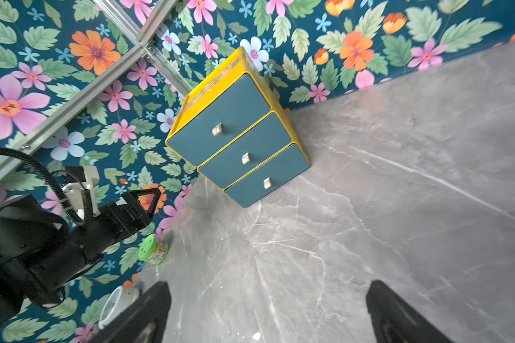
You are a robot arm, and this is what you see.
How much is the width of the green-lidded jar in inches?
Answer: 3.2 inches.
